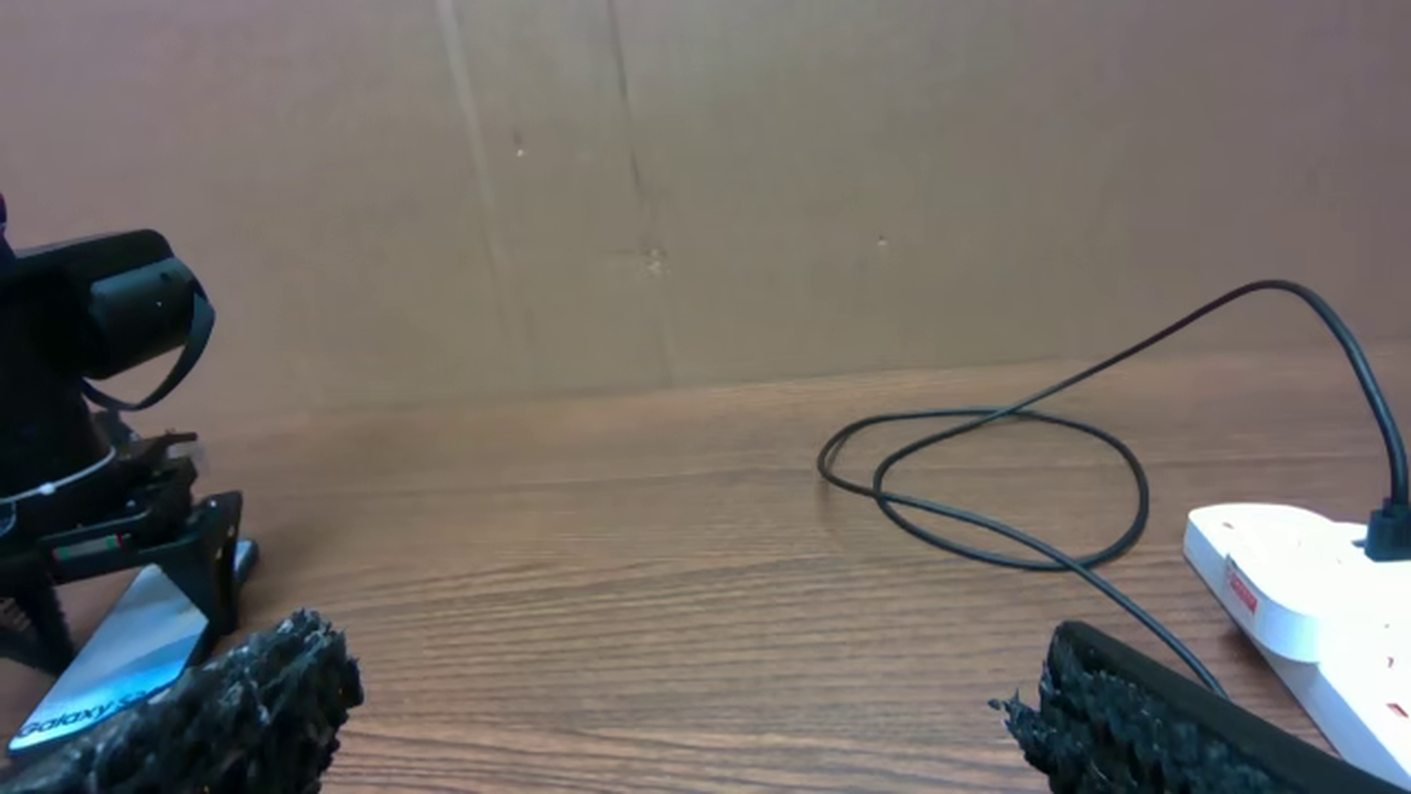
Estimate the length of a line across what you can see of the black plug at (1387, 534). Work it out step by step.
Physical size ~ 2.3 cm
Edge pixels: (1387, 499), (1387, 561)
Apparent size = 561 - 499 = 62 px
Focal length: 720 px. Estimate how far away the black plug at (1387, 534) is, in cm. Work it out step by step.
Distance from the camera = focal length * physical size / apparent size = 720 * 2.3 / 62 = 26.7 cm
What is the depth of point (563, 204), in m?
0.60
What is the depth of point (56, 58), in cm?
62.7
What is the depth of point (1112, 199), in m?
0.53
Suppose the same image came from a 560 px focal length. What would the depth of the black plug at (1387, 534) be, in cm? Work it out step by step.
Distance from the camera = focal length * physical size / apparent size = 560 * 2.3 / 62 = 20.8 cm
